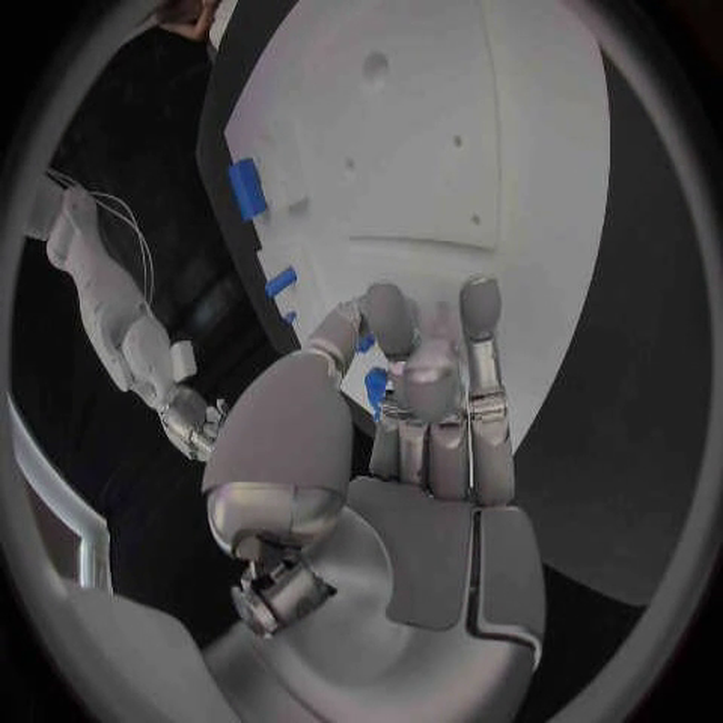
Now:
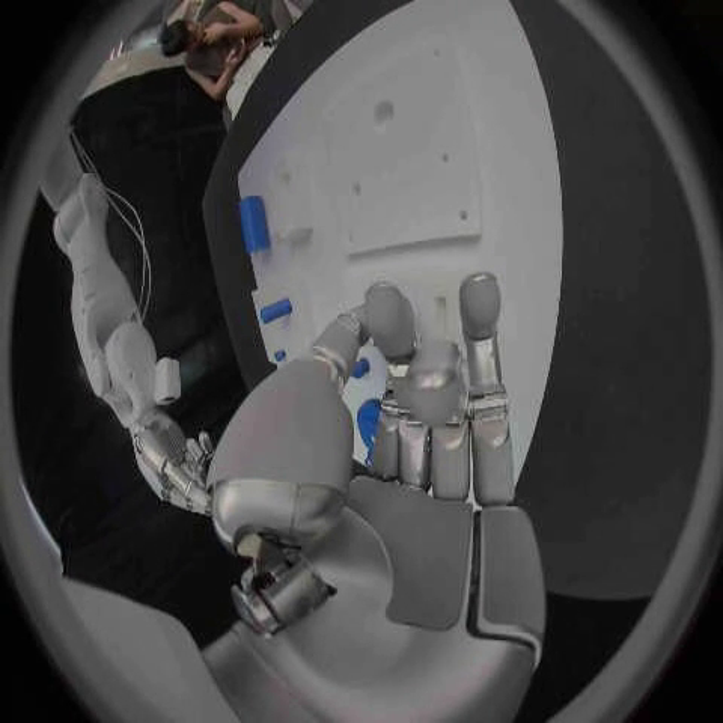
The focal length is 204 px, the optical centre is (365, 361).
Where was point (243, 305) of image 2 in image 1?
[250, 260]
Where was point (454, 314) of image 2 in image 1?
[457, 317]
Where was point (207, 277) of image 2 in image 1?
[212, 230]
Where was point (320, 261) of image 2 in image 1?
[320, 234]
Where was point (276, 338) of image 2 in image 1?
[285, 301]
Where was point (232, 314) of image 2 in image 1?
[242, 264]
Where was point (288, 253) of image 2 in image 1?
[287, 219]
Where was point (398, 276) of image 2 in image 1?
[401, 267]
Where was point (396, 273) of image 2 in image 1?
[399, 263]
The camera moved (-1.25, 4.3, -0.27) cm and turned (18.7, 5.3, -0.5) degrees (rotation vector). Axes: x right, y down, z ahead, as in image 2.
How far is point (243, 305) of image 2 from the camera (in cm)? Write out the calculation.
Match in image 1: (250, 260)
Lens distortion: too large to triangulate
Depth ≈ 37.0 cm
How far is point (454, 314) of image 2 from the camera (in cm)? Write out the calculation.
Match in image 1: (457, 317)
Lens distortion: too large to triangulate
Depth ≈ 12.5 cm
